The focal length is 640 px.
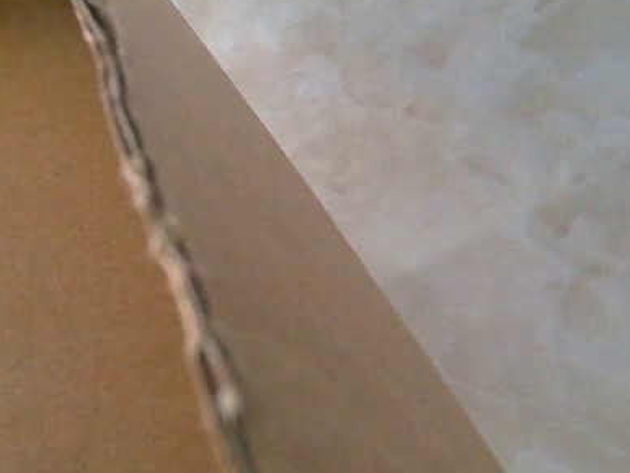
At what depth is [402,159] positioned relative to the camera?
0.867 feet

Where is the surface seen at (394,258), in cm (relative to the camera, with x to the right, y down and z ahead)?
(2.9, 0.9, 24.5)

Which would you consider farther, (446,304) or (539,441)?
(446,304)

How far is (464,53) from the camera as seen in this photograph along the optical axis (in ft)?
0.91

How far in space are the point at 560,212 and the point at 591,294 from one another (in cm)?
3.2

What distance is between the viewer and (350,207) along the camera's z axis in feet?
0.86

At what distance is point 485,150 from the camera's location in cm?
25.1

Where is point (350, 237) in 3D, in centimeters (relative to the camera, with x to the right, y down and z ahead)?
(1.3, 0.1, 25.7)

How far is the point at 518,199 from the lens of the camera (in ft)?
0.78

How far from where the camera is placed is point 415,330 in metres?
0.23

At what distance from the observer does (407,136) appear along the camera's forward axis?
26.8cm

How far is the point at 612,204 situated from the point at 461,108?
7.1 centimetres

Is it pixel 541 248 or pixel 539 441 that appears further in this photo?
pixel 541 248

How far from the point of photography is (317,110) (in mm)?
294

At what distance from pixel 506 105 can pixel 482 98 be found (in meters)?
0.01

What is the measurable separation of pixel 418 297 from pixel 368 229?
0.120 feet

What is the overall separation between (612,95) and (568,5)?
4.8cm

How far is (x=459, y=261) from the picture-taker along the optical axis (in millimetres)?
234

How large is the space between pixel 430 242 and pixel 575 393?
0.07 metres

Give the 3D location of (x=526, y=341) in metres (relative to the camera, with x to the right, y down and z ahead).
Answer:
(0.068, 0.034, 0.213)
